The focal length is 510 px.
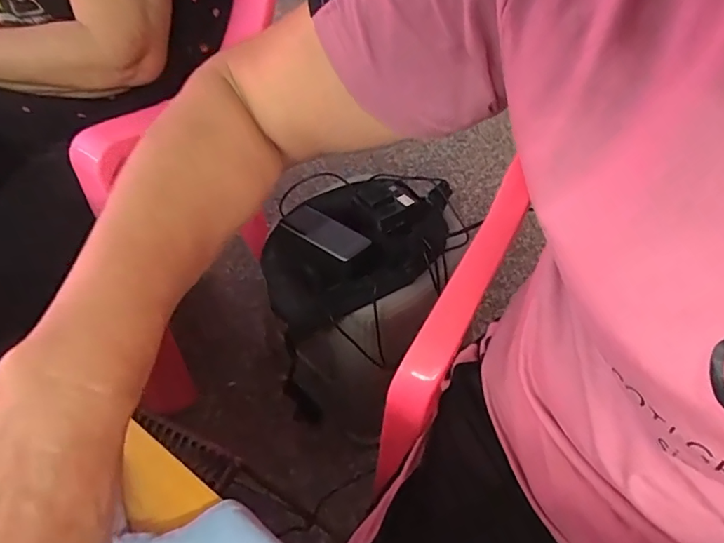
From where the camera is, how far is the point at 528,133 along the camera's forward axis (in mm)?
217

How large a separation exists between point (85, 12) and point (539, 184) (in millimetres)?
647

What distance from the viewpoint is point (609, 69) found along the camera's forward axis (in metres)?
0.185

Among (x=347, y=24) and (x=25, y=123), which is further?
(x=25, y=123)

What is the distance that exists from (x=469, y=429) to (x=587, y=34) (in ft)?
1.036

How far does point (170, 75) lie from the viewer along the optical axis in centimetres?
67.9

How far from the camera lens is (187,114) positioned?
0.314 m

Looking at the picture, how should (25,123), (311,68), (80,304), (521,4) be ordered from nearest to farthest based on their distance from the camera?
(521,4) → (80,304) → (311,68) → (25,123)

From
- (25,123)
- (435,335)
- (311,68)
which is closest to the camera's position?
(311,68)

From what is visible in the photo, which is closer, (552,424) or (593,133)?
(593,133)

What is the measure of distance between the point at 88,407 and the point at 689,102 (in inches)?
9.99

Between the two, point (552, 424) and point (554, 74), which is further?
point (552, 424)

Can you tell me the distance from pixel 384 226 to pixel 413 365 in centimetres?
34.6

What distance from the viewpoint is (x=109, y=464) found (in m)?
0.216

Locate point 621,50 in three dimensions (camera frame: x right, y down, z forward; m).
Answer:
(0.094, -0.080, 0.180)

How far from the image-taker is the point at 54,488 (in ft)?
0.652

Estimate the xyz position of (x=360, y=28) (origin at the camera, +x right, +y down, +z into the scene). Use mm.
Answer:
(0, -120, 254)

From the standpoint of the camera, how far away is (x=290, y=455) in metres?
0.823

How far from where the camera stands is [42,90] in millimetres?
640

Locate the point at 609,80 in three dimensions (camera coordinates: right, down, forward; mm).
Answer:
(92, -71, 186)

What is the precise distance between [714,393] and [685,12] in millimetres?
140

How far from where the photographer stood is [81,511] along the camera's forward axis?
202 millimetres
